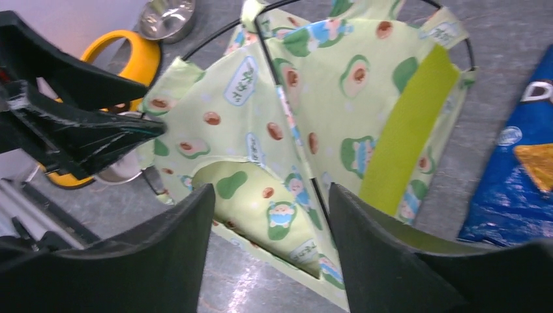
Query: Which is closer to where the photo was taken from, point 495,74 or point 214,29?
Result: Point 495,74.
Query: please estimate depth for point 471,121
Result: Roughly 0.399 m.
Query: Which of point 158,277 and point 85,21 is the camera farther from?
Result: Point 85,21.
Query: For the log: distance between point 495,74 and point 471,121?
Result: Roughly 0.086 m.
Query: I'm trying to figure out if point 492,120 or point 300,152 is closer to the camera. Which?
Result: Point 300,152.
